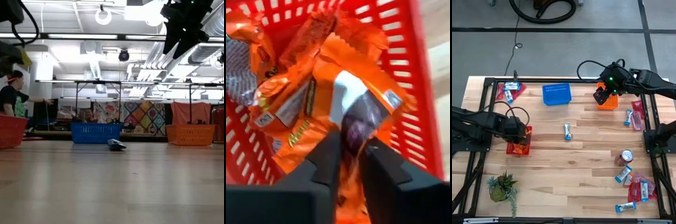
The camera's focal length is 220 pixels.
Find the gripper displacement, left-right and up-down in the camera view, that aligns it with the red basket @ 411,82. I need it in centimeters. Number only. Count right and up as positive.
[+3.3, +2.6]
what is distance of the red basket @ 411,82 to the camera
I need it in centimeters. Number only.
11.8
